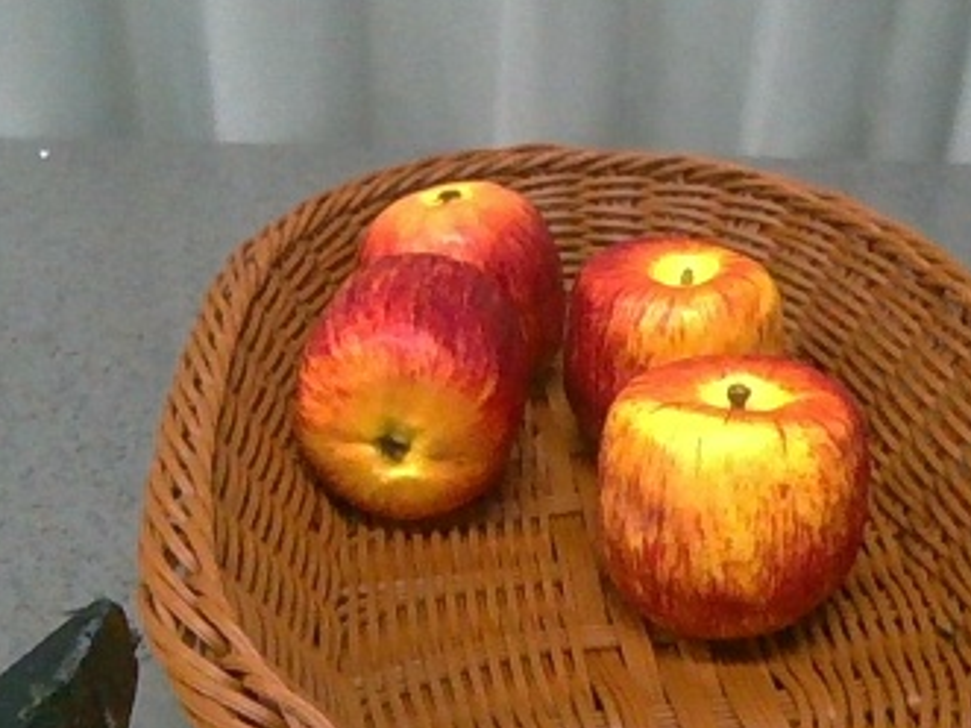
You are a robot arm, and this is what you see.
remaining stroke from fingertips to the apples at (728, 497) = 135 millimetres
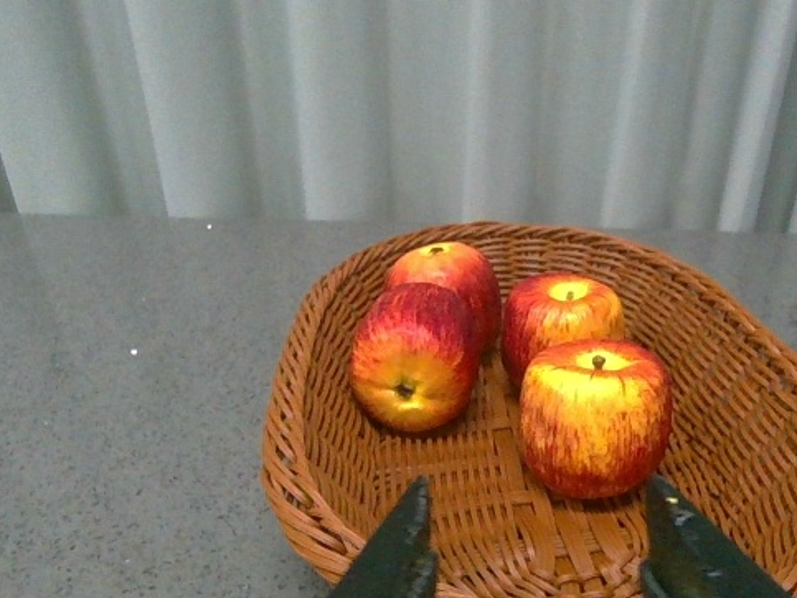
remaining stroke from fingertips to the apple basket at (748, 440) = 159 millimetres
